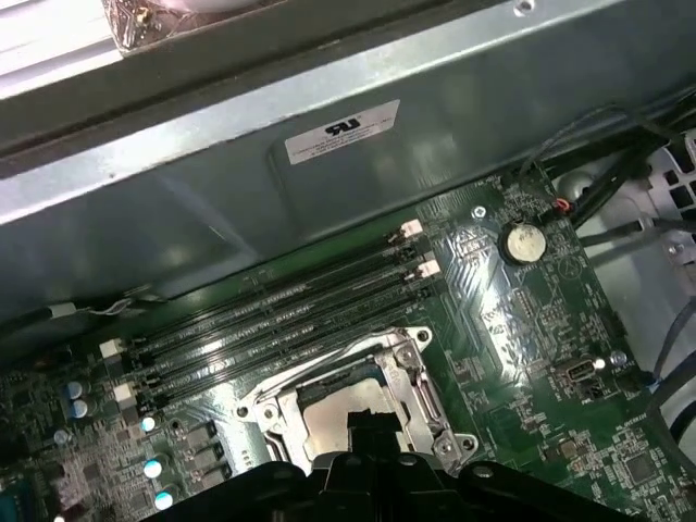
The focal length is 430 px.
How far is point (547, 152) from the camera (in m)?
0.235
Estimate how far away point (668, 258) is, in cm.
24.0
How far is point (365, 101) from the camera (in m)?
0.099
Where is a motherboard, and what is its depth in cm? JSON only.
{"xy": [455, 314], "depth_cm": 21.8}
